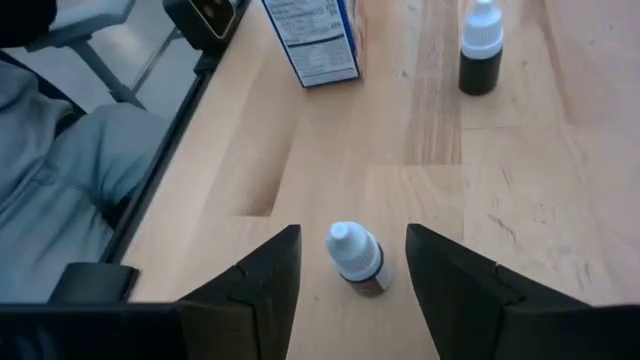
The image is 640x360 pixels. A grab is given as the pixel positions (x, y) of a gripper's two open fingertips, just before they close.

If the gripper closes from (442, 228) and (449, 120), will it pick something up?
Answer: No

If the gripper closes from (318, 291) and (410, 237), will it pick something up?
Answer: Yes

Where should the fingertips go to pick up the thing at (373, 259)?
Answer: [[326, 295], [405, 240]]

